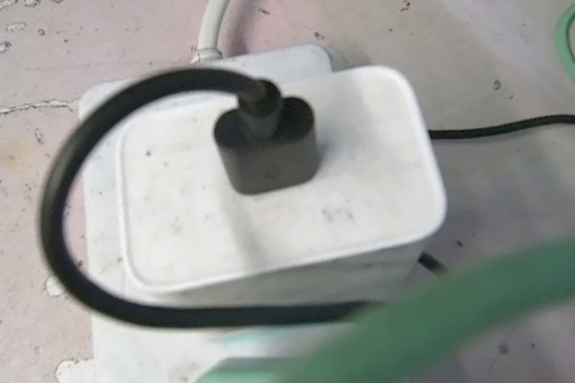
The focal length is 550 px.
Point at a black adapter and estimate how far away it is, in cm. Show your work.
Position in the image: (262, 133)
Endpoints: (217, 147), (314, 123)
Size in pixels = √((314 - 217)² + (147 - 123)²) = 100 px
Real size ≈ 1.5 cm
Distance = focal length × real size / size in pixels = 550 × 1.5 / 100 = 8.2 cm
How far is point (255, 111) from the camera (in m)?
0.076
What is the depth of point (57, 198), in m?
0.067
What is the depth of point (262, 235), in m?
0.092
